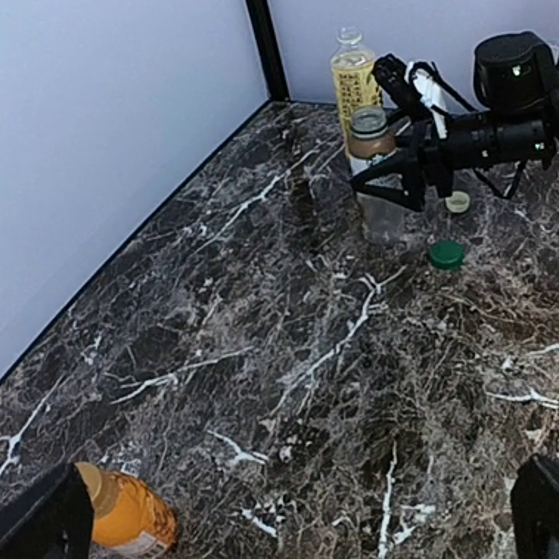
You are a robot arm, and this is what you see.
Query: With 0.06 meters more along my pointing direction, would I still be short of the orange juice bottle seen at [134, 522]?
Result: yes
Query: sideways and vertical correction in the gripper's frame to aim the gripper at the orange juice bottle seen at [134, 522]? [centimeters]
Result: left by 12.3, down by 25.3
